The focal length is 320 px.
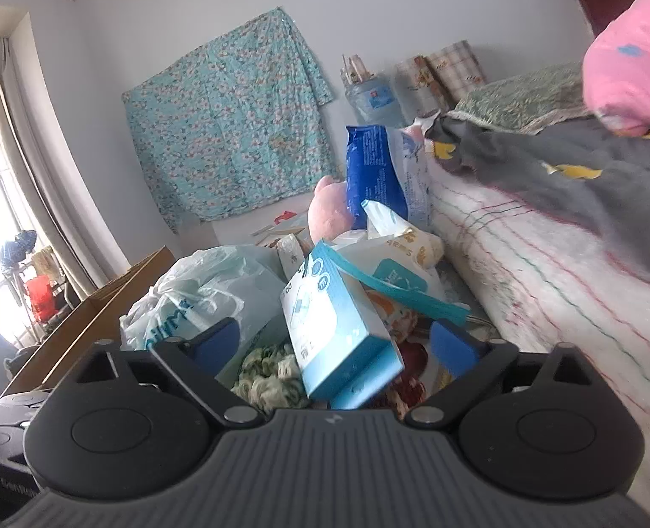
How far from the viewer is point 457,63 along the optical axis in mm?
1477

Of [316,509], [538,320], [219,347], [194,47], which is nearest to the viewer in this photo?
[316,509]

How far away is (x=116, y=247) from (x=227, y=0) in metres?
1.719

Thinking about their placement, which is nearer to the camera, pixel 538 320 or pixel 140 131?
pixel 538 320

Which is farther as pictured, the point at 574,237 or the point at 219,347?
the point at 574,237

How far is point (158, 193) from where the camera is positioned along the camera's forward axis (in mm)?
2017

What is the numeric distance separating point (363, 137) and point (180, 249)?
6.910ft

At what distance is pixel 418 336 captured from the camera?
233 mm

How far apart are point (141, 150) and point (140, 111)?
291mm

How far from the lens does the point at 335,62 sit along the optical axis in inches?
65.46

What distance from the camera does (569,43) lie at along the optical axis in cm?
134.0

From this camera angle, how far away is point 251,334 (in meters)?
0.267

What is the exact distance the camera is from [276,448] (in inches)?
1.97

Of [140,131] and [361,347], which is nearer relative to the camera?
[361,347]

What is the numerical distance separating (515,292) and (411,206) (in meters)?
0.151

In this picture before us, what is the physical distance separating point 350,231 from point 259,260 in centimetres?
9.7

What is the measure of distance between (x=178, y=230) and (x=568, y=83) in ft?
7.597

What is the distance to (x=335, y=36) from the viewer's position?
1.580 metres

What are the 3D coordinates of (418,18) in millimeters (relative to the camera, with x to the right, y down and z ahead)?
(568, -1518, 1470)

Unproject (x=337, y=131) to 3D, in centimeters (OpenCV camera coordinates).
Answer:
(7.8, -83.3, 187.8)

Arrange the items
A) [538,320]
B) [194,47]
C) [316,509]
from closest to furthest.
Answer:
1. [316,509]
2. [538,320]
3. [194,47]

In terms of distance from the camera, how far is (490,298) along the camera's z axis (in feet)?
0.657

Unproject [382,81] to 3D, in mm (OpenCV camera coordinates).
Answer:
(324, -1038, 1569)
